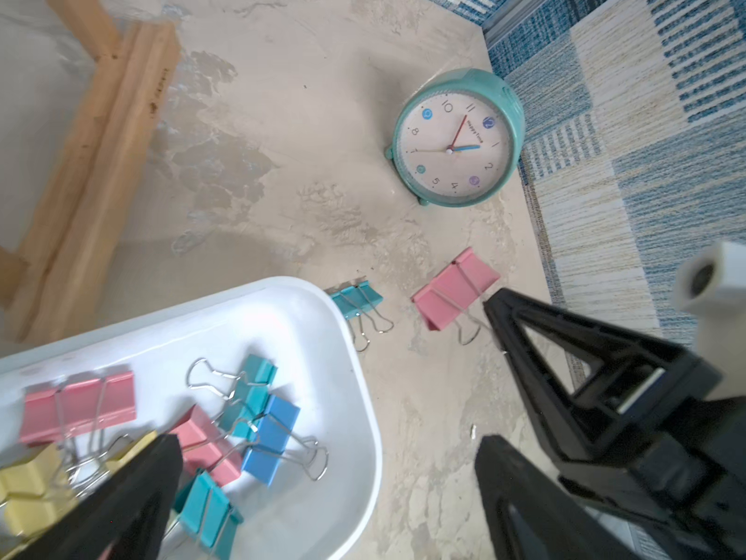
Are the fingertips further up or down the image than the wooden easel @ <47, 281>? Down
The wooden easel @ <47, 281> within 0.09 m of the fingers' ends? No
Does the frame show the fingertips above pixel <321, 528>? Yes
